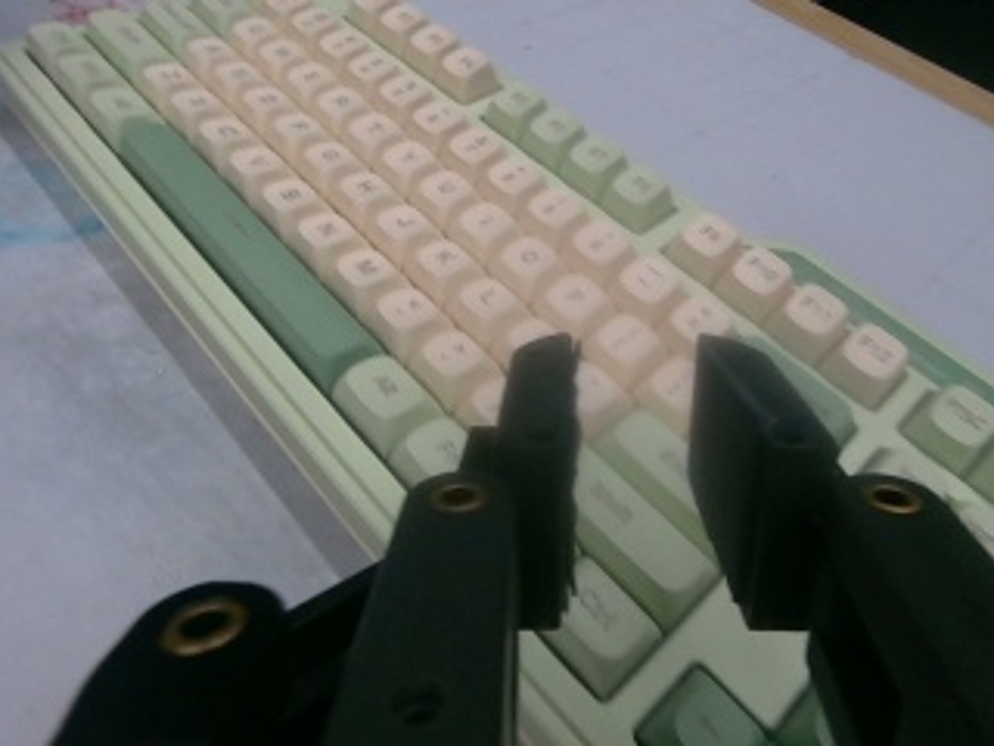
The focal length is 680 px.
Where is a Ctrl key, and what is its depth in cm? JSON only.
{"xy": [607, 635], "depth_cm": 13.0}
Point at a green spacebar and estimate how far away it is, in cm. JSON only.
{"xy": [287, 296], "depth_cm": 17.2}
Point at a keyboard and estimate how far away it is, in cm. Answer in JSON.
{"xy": [374, 209], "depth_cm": 19.8}
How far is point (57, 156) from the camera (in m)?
0.219
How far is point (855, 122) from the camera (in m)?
0.339
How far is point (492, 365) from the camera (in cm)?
16.9
